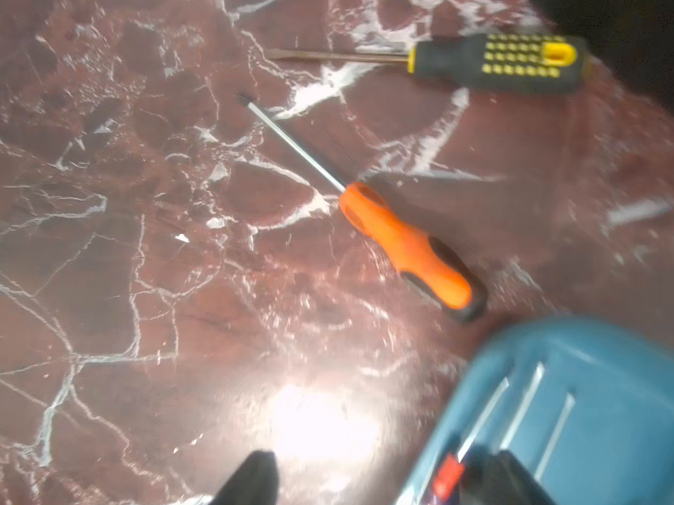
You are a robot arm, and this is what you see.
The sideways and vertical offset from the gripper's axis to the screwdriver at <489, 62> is 5.7 cm to the right and 9.1 cm up.
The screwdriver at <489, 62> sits 18.9 cm from the gripper's fingertips.
